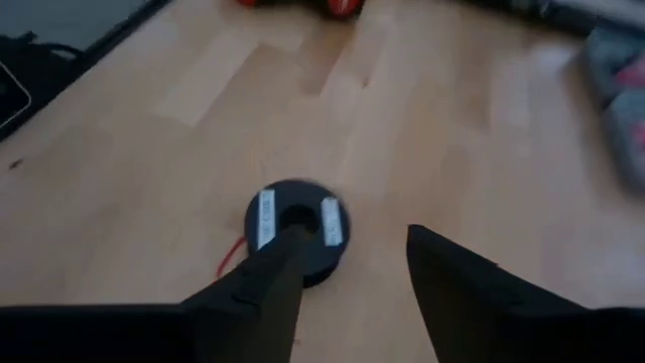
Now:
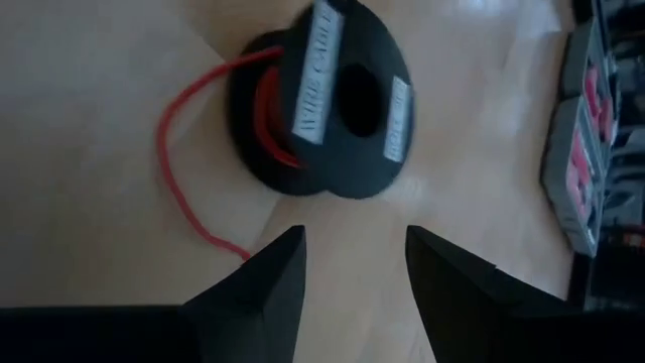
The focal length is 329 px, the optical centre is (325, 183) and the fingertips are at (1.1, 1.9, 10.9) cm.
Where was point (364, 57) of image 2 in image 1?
[295, 201]
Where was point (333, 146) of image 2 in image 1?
[292, 246]
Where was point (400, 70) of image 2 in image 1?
[325, 194]
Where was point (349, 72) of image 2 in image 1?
[287, 211]
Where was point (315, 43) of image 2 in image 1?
[263, 209]
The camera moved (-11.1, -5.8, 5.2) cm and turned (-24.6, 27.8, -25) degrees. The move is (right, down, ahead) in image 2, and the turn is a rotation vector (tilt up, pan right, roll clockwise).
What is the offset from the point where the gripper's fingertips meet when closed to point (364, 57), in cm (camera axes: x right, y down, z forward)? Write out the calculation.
Match in image 1: (295, 201)
Lens distortion: small
Corrected for the turn = (295, 201) rotated by (24.6, -27.8, 25) degrees = (133, -18)
Disparity in x = 133 - 364 = -231 px
Pixels from centre = 133 - 325 = -192 px
Depth = (focal length · move right - pixels from centre · move ahead) / disparity = (329 · (-11.1) - (-192) · 5.2) / (-231) = (-3651.9 - (-998.4)) / (-231) = -2653.5 / (-231) = 11.5 cm
Right of the camera = (x - centre x) · depth / focal length = (364 - 325) · 11.5 / 329 = 1.4 cm
Down from the camera = (y - centre y) · depth / focal length = (57 - 183) · 11.5 / 329 = -4.4 cm
From the fingertips = (right, down, depth) - fingertips = (1.4, -4.4, 11.5) - (1.1, 1.9, 10.9) = (0.3, -6.3, 0.6) cm
Between the fingers? no
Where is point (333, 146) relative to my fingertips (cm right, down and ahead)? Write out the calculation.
Match in image 1: (292, 246)
Lens distortion: small
Corrected for the turn = (292, 246) rotated by (24.6, -27.8, 25) degrees = (111, 36)
Disparity in x = 111 - 333 = -222 px
Pixels from centre = 111 - 325 = -214 px
Depth = (focal length · move right - pixels from centre · move ahead) / disparity = (329 · (-11.1) - (-214) · 5.2) / (-222) = (-3651.9 - (-1112.8)) / (-222) = -2539.1 / (-222) = 11.4 cm
Right of the camera = (x - centre x) · depth / focal length = (333 - 325) · 11.4 / 329 = 0.3 cm
Down from the camera = (y - centre y) · depth / focal length = (146 - 183) · 11.4 / 329 = -1.3 cm
From the fingertips = (right, down, depth) - fingertips = (0.3, -1.3, 11.4) - (1.1, 1.9, 10.9) = (-0.8, -3.2, 0.5) cm
Between the fingers? no
